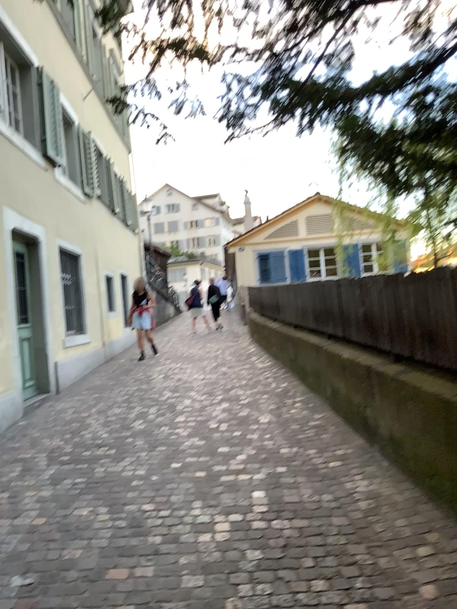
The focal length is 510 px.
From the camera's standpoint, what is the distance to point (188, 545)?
267 cm

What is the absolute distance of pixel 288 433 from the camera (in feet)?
14.9

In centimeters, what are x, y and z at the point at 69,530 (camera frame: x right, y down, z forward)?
(-90, 132, 289)

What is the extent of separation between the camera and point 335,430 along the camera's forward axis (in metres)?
4.50

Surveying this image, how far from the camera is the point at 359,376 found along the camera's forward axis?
4.34 metres

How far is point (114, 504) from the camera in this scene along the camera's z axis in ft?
10.5

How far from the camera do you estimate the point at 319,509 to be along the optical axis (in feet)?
9.84

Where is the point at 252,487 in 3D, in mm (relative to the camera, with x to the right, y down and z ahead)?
(165, 1258, 3361)

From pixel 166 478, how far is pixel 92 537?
853 millimetres

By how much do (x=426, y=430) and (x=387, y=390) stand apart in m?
0.69

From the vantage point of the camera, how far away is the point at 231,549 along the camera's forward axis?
2604mm

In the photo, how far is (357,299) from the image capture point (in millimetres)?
4457

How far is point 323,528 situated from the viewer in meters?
2.77

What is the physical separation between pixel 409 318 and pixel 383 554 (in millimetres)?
1505

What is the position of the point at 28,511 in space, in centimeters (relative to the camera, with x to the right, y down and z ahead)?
(-124, 133, 316)
